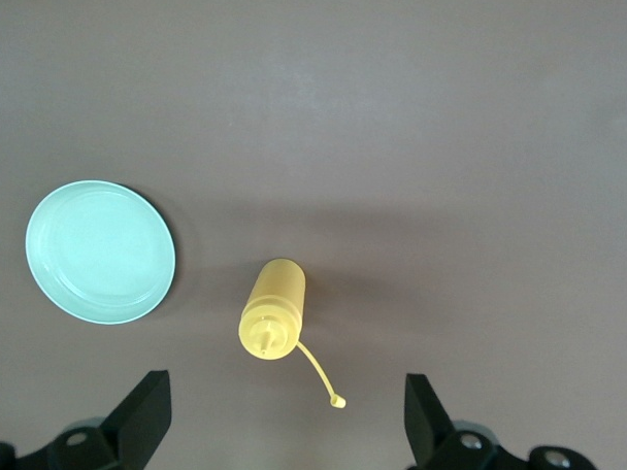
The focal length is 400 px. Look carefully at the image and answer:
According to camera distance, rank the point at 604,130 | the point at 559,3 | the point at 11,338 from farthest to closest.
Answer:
1. the point at 11,338
2. the point at 604,130
3. the point at 559,3

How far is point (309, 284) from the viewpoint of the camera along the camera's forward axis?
1.848 feet

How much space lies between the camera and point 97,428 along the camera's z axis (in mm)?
115

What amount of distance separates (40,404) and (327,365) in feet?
1.460

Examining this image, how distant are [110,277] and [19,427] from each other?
30.2 cm

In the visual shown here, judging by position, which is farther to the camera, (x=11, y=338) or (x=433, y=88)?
(x=11, y=338)

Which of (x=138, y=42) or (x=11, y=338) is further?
(x=11, y=338)

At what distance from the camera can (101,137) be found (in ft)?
1.716

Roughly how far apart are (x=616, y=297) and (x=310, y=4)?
578 mm

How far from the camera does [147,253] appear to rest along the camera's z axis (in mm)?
549

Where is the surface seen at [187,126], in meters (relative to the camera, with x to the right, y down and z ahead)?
(-0.164, -0.141, 0.518)

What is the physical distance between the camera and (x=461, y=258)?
1.806 ft

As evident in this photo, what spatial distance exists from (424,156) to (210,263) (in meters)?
0.324

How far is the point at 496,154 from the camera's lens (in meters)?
0.520

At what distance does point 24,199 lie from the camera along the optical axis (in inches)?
21.33

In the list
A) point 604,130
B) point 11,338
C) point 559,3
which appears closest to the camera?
point 559,3

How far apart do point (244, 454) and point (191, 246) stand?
0.344 meters

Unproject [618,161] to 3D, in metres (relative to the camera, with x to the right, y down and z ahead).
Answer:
(0.404, -0.098, 0.520)

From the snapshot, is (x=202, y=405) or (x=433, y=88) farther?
(x=202, y=405)

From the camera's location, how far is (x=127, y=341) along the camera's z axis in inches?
23.08

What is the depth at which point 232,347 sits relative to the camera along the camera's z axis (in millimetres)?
586

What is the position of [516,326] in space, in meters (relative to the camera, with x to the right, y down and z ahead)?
(0.295, 0.133, 0.572)

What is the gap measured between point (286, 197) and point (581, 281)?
1.419 ft
